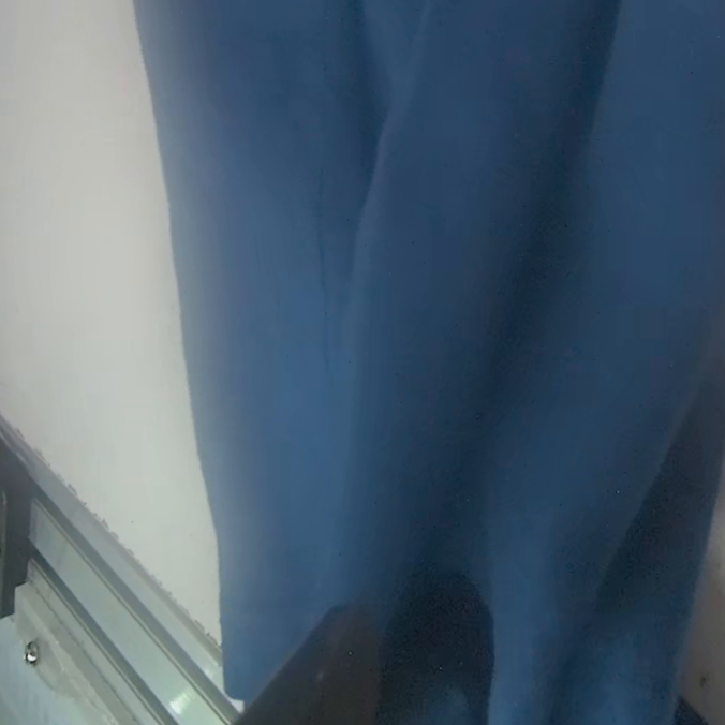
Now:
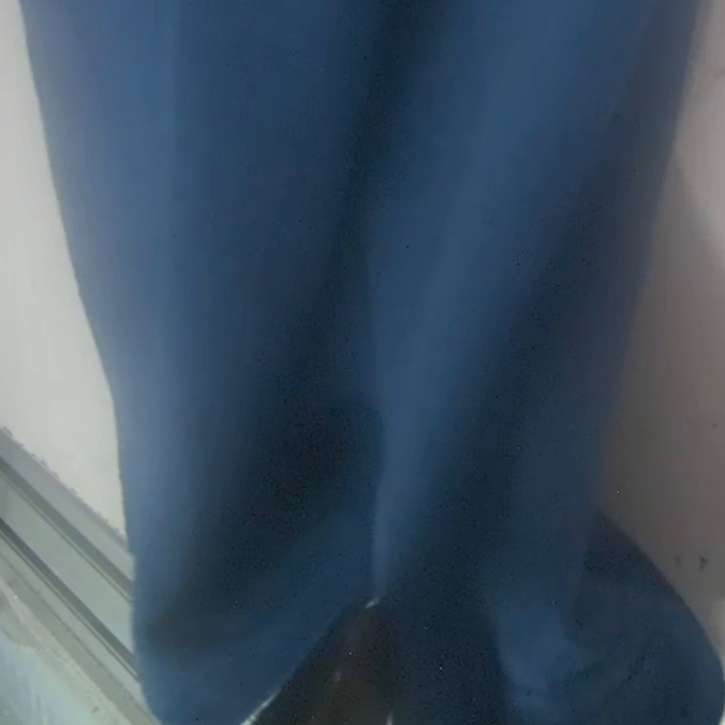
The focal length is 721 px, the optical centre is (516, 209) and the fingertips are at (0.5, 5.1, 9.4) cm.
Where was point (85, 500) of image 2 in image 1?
[143, 564]
